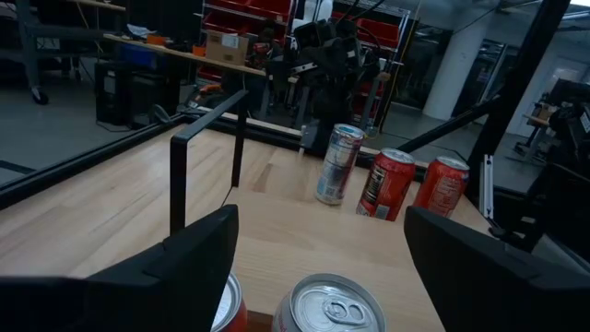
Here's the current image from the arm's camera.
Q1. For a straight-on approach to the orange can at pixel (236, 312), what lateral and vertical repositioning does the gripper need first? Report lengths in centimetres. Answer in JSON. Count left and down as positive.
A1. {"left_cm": 4.1, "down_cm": 6.5}

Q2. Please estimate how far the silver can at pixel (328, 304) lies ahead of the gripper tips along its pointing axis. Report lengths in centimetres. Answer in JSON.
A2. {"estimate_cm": 3.6}

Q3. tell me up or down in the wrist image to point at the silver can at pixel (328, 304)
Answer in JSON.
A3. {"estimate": "down"}

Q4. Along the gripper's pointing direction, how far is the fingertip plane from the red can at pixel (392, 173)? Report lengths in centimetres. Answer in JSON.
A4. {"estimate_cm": 32.4}

